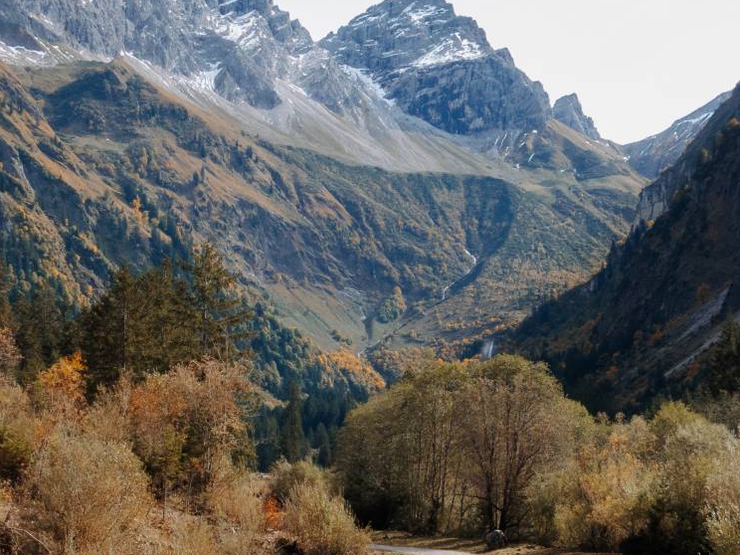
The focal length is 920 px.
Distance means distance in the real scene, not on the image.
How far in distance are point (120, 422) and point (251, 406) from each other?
39.7 feet

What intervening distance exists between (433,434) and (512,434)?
22.1ft

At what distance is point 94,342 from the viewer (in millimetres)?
63616

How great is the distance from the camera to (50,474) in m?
31.2

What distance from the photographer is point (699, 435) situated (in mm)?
61081

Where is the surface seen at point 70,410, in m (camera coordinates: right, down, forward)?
(-16.01, 7.08, 48.63)

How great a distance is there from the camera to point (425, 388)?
7596cm

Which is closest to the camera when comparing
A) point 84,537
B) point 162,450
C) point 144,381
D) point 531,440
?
point 84,537

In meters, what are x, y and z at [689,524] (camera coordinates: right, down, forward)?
(17.44, 13.52, 50.73)

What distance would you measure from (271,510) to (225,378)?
7628 mm

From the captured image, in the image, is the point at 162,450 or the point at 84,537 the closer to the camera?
the point at 84,537

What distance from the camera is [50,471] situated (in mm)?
31293

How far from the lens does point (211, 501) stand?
44.9 metres

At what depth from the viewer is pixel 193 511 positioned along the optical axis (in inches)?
1830

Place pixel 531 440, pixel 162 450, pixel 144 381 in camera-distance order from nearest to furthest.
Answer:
pixel 162 450
pixel 144 381
pixel 531 440

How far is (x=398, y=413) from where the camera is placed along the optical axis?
76959 mm

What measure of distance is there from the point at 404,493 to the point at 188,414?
1286 inches

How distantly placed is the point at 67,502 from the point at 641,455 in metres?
53.3

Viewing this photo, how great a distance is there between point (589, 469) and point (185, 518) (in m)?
37.8

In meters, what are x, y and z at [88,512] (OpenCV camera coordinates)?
(-9.29, 7.73, 30.08)

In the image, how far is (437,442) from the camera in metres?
74.7

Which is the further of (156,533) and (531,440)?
(531,440)

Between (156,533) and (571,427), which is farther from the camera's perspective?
(571,427)
